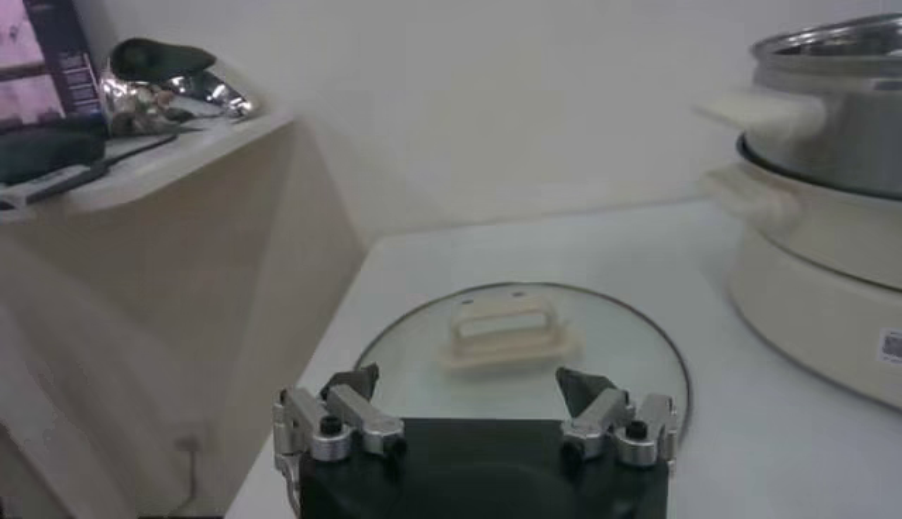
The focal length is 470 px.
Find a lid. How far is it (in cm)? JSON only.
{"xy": [468, 356], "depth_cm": 37.1}
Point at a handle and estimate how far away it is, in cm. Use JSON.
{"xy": [753, 200], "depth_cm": 31.5}
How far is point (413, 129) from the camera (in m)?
0.622
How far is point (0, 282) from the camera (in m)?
0.817
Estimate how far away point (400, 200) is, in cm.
67.1
